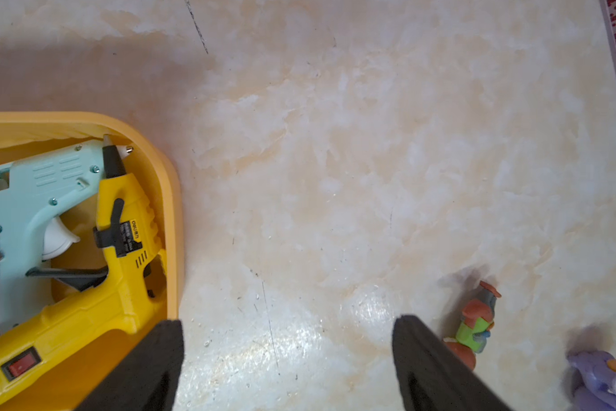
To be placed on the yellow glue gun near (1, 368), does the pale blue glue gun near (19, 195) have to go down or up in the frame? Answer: down
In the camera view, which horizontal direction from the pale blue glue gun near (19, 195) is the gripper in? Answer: right
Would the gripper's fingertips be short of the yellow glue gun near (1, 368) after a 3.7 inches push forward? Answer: nope
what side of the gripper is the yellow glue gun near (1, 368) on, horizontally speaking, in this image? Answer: left
